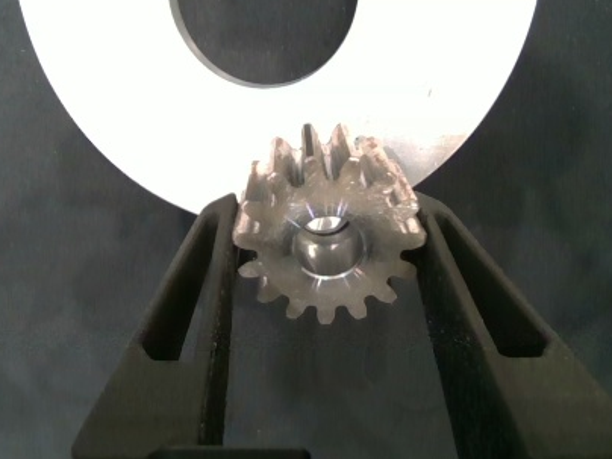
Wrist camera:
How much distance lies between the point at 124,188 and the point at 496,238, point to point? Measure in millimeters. 122
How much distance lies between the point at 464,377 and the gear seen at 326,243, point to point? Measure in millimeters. 39
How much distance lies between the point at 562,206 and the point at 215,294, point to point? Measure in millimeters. 116
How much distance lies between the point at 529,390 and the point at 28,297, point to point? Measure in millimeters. 183
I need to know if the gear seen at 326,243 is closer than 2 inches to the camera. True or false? false
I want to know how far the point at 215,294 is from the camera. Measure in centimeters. 8.8
